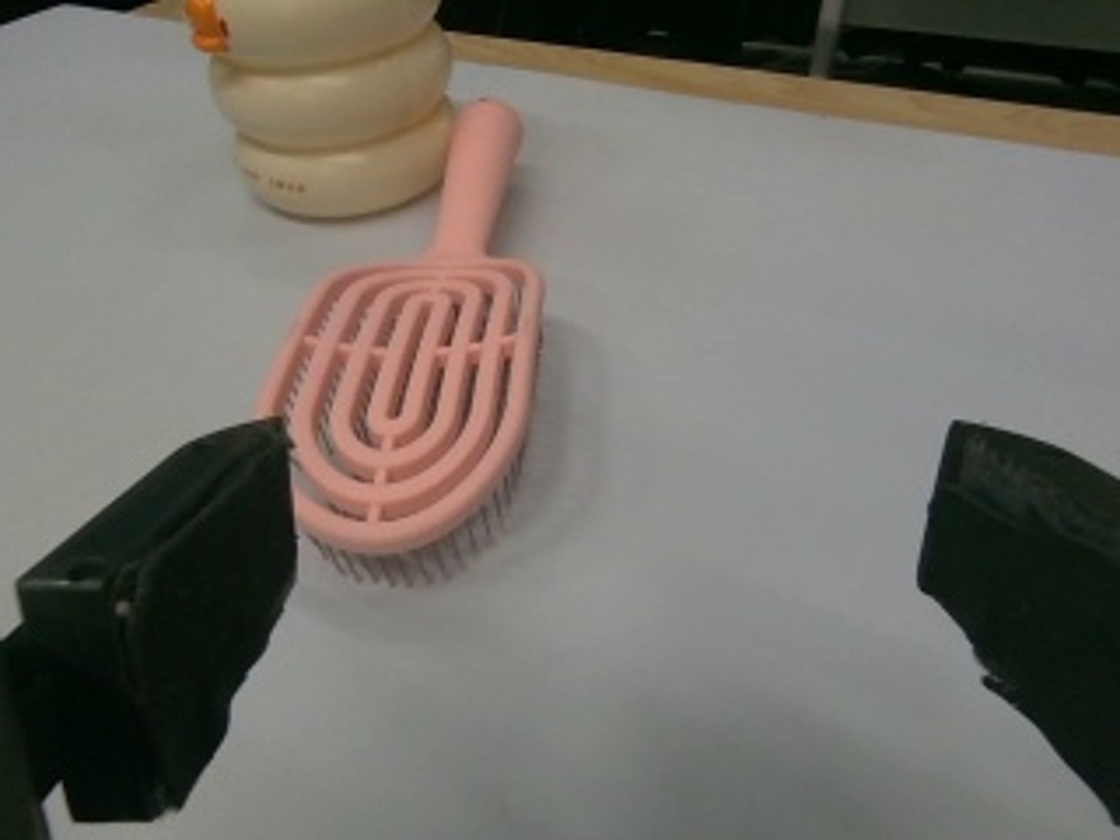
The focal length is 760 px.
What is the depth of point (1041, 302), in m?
0.260
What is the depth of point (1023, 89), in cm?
171.1
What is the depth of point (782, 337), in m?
0.258
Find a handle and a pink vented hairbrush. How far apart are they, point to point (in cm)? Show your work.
Handle: at (488, 127), depth: about 31.0 cm
Pink vented hairbrush: at (404, 365), depth: about 21.5 cm
Offset in the image plane: about 10.5 cm
Depth offset = 31.0 - 21.5 = 9.5 cm
Straight-line distance = sqrt(offset in the image plane^2 + depth offset^2) = sqrt(10.5^2 + 9.5^2) = 14.2 cm
